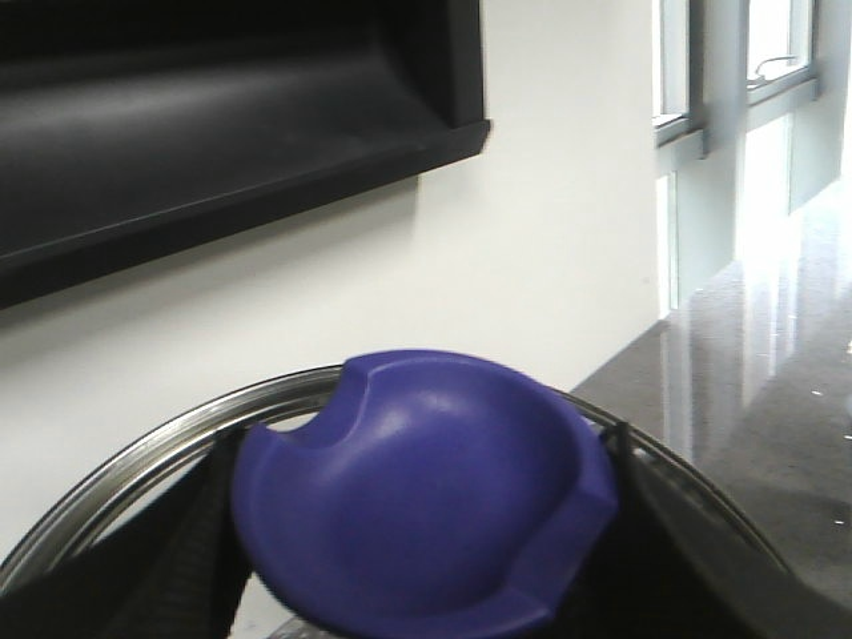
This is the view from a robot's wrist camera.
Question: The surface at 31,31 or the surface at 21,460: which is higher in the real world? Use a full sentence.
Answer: Of the surface at 31,31 and the surface at 21,460, the surface at 31,31 is higher.

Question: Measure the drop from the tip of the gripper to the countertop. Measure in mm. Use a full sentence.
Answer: To bring its tips level with the countertop, the hand must descend 312 mm.

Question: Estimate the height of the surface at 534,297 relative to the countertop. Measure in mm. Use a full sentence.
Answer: The surface at 534,297 is 132 mm above the countertop.

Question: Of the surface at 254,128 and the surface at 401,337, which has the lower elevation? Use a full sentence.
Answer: The one that's lower is the surface at 401,337.

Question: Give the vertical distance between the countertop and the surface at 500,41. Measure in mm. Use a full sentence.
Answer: Relative to the countertop, the height of the surface at 500,41 is 369 mm.

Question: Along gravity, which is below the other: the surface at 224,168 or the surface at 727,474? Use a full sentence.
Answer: Of the surface at 224,168 and the surface at 727,474, the surface at 727,474 is lower.

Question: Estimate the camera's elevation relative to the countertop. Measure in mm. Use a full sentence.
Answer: The lens's height over the countertop is 384 mm.

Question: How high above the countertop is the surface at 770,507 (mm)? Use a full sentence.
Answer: Measured up from the countertop, the surface at 770,507 is at 0 mm.

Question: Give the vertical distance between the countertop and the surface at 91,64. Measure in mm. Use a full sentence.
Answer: Measured up from the countertop, the surface at 91,64 is at 391 mm.

